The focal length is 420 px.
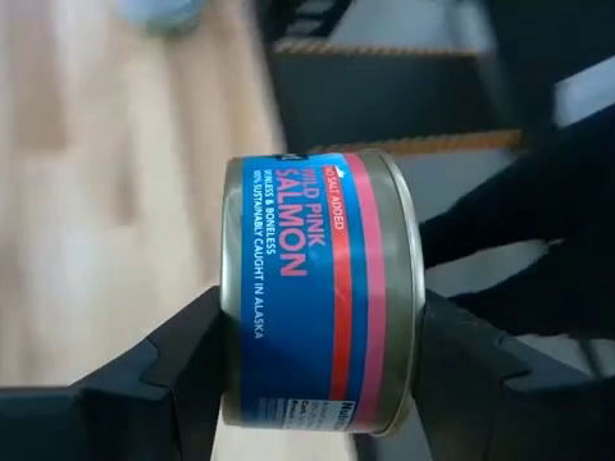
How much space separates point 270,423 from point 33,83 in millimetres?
350

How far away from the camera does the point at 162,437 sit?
0.154ft

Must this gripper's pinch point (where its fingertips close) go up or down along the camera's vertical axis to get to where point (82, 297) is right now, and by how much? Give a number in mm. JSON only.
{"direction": "down", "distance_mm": 29}

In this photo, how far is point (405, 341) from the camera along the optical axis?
3.41 inches

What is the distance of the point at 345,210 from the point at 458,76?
2.012m

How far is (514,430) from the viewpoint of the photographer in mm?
55

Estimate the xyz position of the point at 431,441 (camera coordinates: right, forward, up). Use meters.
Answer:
(0.023, 0.079, -0.040)

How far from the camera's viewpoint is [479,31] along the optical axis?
6.690ft

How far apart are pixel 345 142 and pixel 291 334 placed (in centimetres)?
146.7

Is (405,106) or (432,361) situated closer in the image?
(432,361)

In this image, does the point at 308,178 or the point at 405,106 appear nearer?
the point at 308,178

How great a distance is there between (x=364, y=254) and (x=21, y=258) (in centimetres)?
28.7

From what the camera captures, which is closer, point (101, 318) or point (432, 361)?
point (432, 361)

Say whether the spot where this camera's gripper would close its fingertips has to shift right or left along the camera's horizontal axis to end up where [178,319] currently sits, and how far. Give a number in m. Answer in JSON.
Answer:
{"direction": "left", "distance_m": 0.027}

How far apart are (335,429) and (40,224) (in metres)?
0.283

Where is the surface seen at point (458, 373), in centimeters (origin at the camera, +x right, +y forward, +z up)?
(2.3, 6.6, -2.2)

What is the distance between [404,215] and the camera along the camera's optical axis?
0.311 ft

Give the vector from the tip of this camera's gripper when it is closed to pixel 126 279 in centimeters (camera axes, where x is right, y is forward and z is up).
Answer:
(-13.8, 19.3, -1.7)

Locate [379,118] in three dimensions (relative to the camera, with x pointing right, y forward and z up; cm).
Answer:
(27.1, 161.0, 42.7)

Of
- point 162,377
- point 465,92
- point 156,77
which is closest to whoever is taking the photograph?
point 162,377

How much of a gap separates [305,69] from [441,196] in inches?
27.61

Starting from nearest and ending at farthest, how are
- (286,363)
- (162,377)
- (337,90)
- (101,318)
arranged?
1. (162,377)
2. (286,363)
3. (101,318)
4. (337,90)

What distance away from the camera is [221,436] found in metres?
0.298

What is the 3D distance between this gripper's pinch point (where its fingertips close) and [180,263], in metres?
0.238

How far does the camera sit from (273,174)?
10.0 centimetres

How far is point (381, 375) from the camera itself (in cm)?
9.0

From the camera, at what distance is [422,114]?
1.707m
